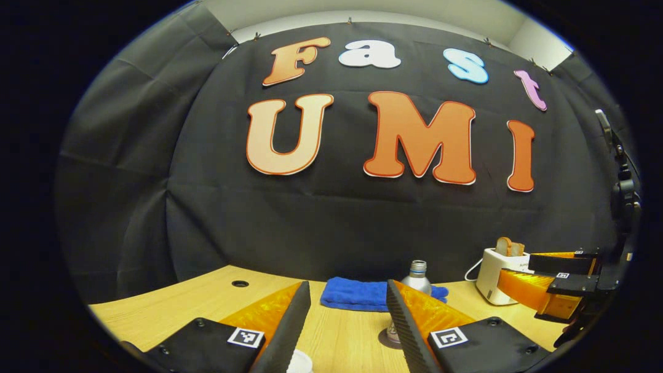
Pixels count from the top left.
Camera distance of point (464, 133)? Maybe 519 mm.
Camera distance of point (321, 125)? Maybe 617 mm.
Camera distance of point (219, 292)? Maybe 421 mm.
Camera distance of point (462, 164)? Maybe 518 mm.
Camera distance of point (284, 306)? Maybe 97 mm.
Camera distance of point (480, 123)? Maybe 513 mm.
